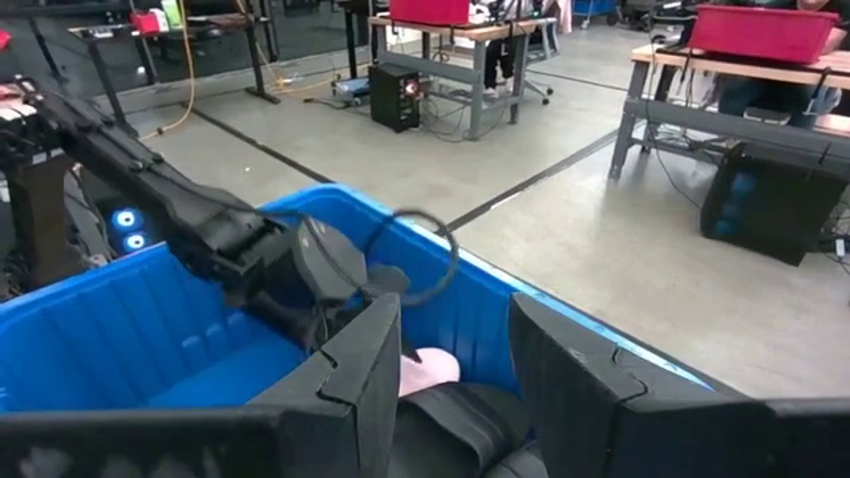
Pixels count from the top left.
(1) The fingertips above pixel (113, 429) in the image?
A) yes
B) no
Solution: A) yes
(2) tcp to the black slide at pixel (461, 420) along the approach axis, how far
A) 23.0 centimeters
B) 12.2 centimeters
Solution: A) 23.0 centimeters
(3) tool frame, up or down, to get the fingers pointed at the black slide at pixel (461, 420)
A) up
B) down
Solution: B) down
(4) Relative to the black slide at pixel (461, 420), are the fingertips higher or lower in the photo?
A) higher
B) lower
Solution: A) higher
